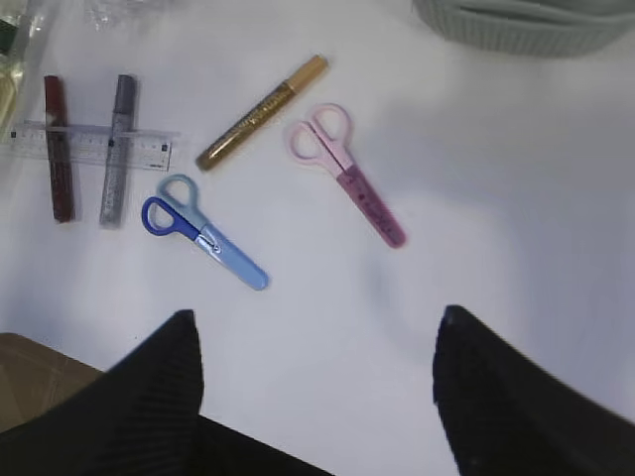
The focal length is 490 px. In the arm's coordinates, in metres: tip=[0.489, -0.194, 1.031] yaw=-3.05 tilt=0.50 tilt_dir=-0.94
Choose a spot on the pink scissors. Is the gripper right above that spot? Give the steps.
Pink scissors: at (331, 156)
Spot straight below the gripper: (398, 253)
Gap right in the picture ≈ -0.050 m
Gap up in the picture ≈ 0.074 m
Picture right, in the arm's axes = (cos(yaw), sin(yaw)) = (cos(-3.05), sin(-3.05)) = (-0.996, -0.091)
Picture up, in the arm's axes = (-sin(yaw), cos(yaw)) = (0.091, -0.996)
Move = gap right × picture right + gap up × picture up = -0.050 × (-0.996, -0.091) + 0.074 × (0.091, -0.996) = (0.057, -0.069) m
Target = tip + move = (0.489, -0.194) + (0.057, -0.069) = (0.546, -0.263) m
Distance to move = √(0.057² + (-0.069)²) = 0.089 m
Lined up (within 0.02 m)? 0.089 ≥ 0.02, so no
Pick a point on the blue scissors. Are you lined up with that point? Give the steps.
Blue scissors: at (190, 222)
Spot straight below the gripper: (398, 253)
Gap right in the picture ≈ -0.166 m
Gap up in the picture ≈ 0.024 m
Picture right, in the arm's axes = (cos(yaw), sin(yaw)) = (cos(-3.05), sin(-3.05)) = (-0.996, -0.091)
Picture up, in the arm's axes = (-sin(yaw), cos(yaw)) = (0.091, -0.996)
Move = gap right × picture right + gap up × picture up = -0.166 × (-0.996, -0.091) + 0.024 × (0.091, -0.996) = (0.168, -0.009) m
Target = tip + move = (0.489, -0.194) + (0.168, -0.009) = (0.657, -0.203) m
Distance to move = √(0.168² + (-0.009)²) = 0.168 m
Lined up (within 0.02 m)? 0.168 ≥ 0.02, so no
